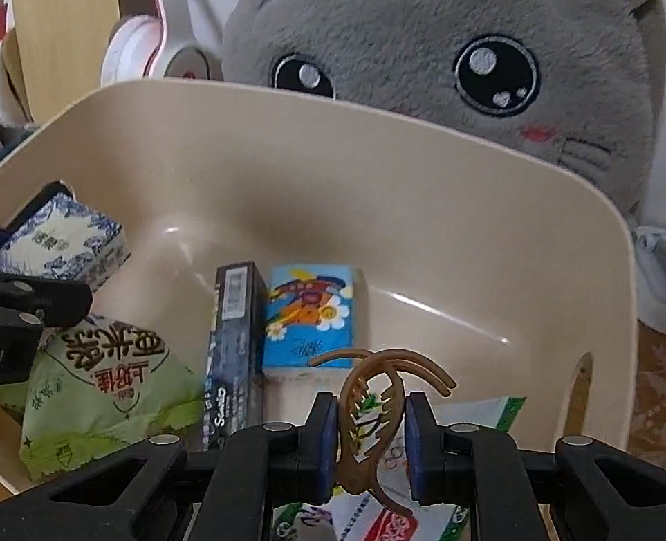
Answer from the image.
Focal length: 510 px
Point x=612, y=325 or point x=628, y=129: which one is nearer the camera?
point x=612, y=325
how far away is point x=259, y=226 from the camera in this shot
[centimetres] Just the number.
30.9
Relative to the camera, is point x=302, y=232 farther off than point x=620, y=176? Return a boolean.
true
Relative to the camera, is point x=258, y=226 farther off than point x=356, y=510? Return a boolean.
true
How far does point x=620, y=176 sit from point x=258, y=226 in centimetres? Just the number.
21.1
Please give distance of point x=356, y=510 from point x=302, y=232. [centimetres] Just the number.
17.3
